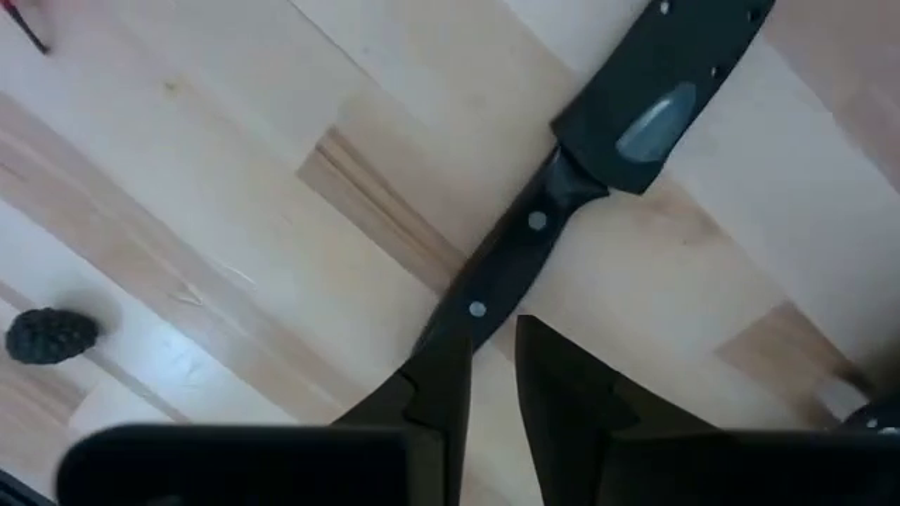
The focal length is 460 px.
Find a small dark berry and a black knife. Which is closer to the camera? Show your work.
Small dark berry: pixel (52, 336), depth: about 18.0 cm
Black knife: pixel (563, 210), depth: about 14.6 cm
Compare the depths: 14.6 < 18.0
Closer to the camera: black knife
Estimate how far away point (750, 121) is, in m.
0.14
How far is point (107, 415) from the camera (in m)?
0.21
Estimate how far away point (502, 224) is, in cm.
15.7
